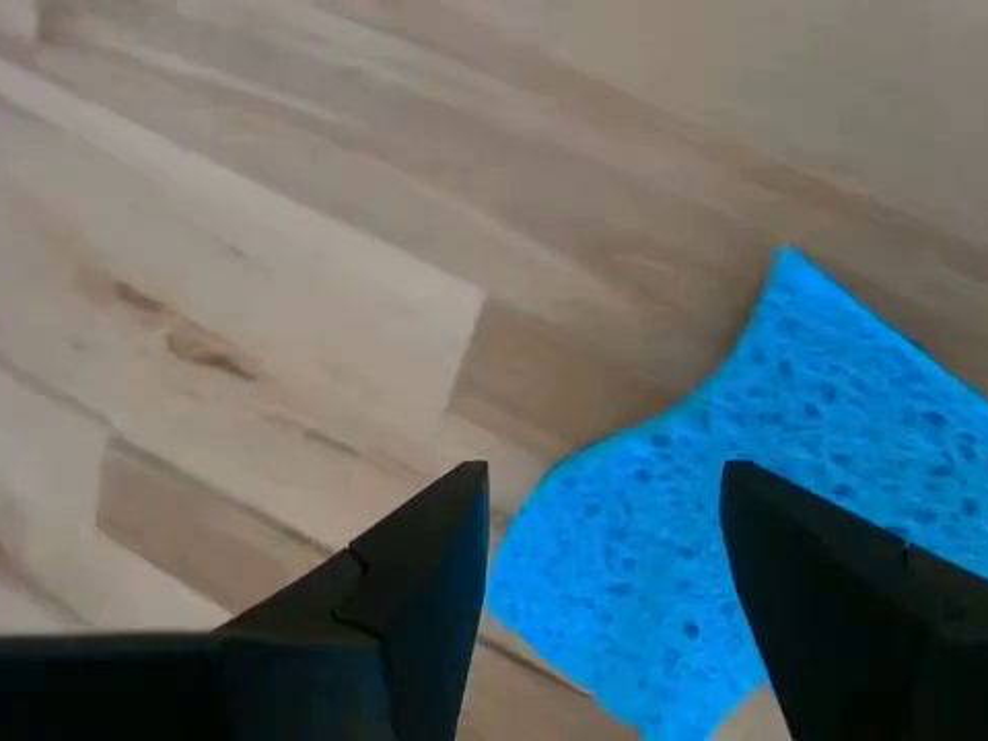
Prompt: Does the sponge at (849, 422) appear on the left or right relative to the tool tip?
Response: right

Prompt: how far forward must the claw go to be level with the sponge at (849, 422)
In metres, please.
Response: 0.023

